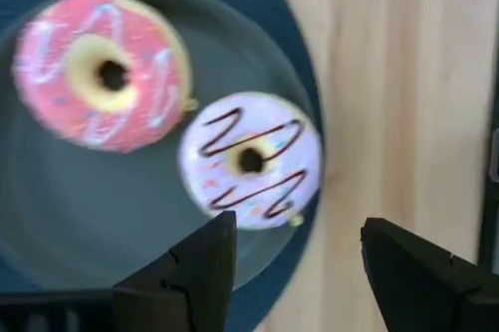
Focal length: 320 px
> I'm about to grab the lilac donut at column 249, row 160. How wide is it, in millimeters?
Roughly 78 mm
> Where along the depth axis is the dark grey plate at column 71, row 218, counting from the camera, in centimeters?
Roughly 18.6 cm
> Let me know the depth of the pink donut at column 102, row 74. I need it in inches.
Roughly 6.6 in
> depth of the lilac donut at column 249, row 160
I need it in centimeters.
Roughly 18.6 cm
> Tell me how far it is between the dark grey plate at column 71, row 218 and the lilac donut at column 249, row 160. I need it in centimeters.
Roughly 10.9 cm
